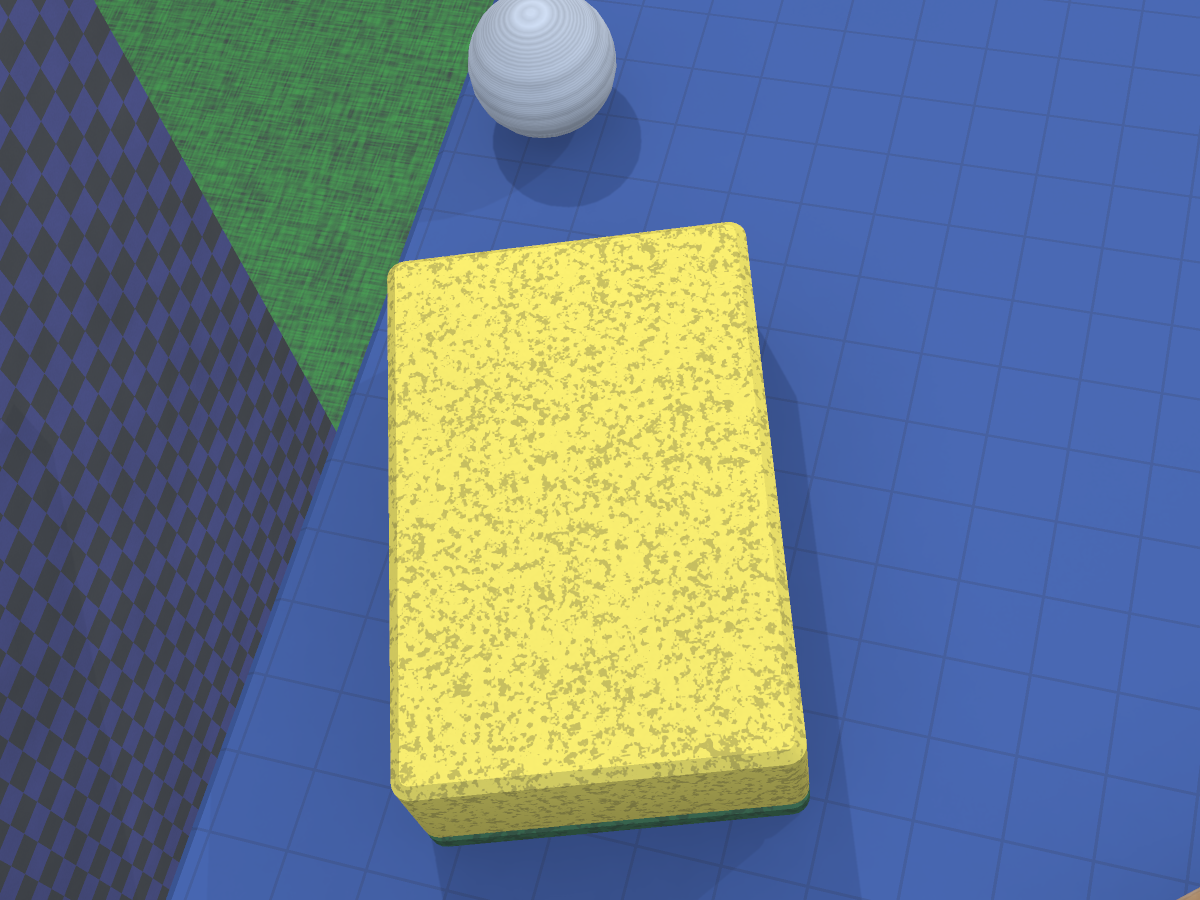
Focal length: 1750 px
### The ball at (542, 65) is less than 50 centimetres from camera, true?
yes

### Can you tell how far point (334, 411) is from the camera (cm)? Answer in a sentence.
It's 109.4 centimetres away.

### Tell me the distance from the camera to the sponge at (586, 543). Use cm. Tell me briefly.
31.8 centimetres, roughly.

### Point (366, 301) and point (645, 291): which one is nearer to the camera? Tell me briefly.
Should be point (645, 291).

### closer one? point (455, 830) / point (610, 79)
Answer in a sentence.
Point (455, 830) is the nearer one.

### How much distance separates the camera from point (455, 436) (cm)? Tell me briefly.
Looks like 33.2 centimetres.

